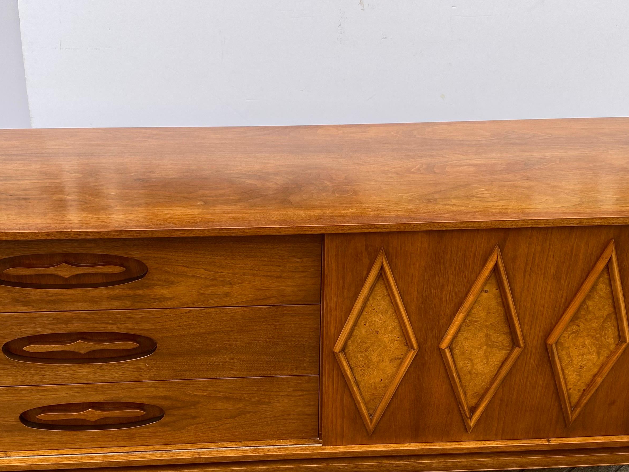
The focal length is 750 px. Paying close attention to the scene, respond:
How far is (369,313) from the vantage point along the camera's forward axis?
1.59 m

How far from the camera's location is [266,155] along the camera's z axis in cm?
180

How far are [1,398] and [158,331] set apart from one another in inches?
15.5

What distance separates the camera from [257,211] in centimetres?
152

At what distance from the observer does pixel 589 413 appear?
1739mm

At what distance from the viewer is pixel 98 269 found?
152 cm

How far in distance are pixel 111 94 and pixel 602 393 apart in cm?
152

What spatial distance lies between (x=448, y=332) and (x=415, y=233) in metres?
0.25

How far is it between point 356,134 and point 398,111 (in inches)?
14.4

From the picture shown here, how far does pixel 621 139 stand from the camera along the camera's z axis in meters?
1.90

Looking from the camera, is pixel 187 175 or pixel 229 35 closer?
pixel 187 175

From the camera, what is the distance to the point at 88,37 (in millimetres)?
2091

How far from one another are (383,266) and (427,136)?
1.67 ft

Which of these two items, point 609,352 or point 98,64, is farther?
point 98,64

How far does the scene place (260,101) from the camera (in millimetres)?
2210

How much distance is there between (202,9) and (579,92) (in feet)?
3.60

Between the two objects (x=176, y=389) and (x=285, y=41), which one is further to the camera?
(x=285, y=41)

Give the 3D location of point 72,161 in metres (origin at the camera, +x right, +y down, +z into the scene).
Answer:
(-0.56, -0.17, 1.74)

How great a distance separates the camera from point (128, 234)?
1450 mm

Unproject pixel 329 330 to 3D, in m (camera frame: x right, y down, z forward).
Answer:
(0.03, 0.20, 1.60)

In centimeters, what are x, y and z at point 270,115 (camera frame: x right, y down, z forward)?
(-13, -35, 224)
